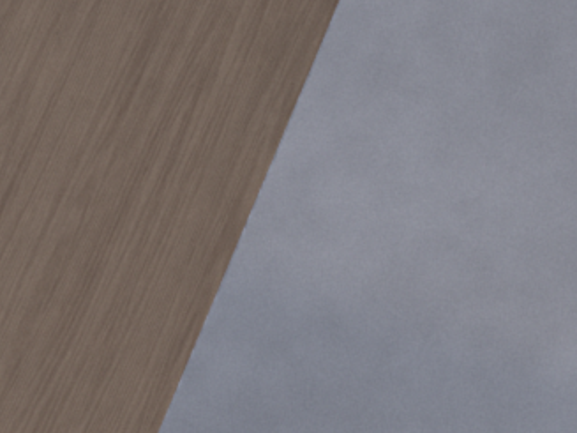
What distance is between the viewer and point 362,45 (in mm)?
248

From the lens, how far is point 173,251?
1036 mm

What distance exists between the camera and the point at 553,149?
21.3 centimetres

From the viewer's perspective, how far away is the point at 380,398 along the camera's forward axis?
0.211m

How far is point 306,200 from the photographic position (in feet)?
0.784

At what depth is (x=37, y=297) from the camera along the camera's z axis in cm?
110.1

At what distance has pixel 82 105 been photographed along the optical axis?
1180 millimetres

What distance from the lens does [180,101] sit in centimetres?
110.9
